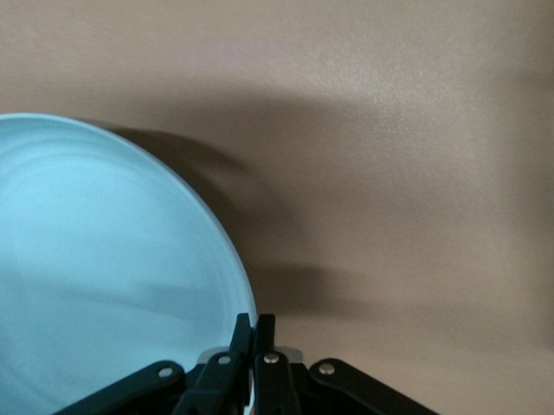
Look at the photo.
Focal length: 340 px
Operator: Which is closest to the camera between pixel 531,105 and pixel 138,255?
Robot: Pixel 531,105
Operator: Is it pixel 460,165 or pixel 503,343 that's farther from the camera?
Robot: Pixel 503,343
Operator: What's the camera's distance to pixel 537,14?
Robot: 14.1 centimetres
